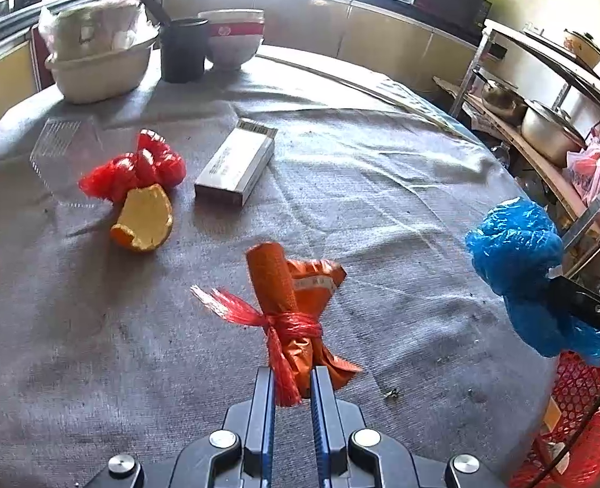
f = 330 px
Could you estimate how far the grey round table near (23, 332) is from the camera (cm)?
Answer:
16.2
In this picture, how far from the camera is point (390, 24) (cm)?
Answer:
127.8
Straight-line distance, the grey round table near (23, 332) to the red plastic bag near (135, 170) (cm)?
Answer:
15.3
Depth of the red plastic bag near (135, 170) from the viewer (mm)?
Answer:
236
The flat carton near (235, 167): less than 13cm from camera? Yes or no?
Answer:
No
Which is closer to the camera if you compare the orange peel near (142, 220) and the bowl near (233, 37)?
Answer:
orange peel
